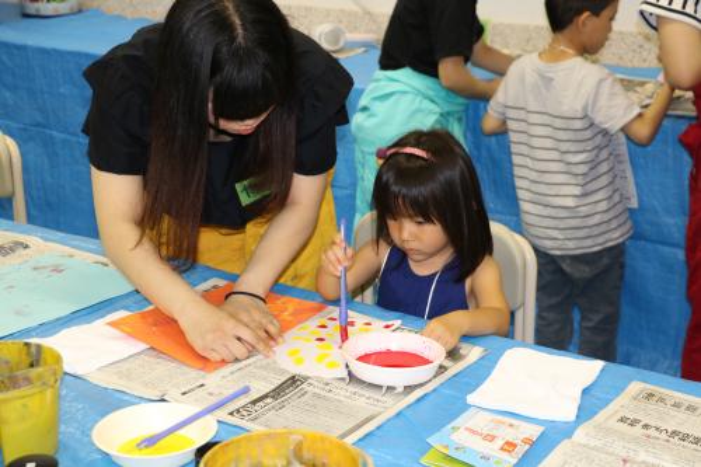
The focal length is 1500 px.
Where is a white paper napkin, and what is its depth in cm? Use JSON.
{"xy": [536, 384], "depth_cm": 203.6}
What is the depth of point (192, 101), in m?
2.05
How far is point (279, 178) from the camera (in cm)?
230.7
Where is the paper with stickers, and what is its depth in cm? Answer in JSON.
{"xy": [324, 344], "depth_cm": 217.4}
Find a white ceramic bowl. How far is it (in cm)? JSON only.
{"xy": [394, 345], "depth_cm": 213.4}
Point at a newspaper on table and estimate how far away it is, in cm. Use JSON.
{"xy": [276, 391], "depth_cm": 202.4}
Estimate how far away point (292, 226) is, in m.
2.39
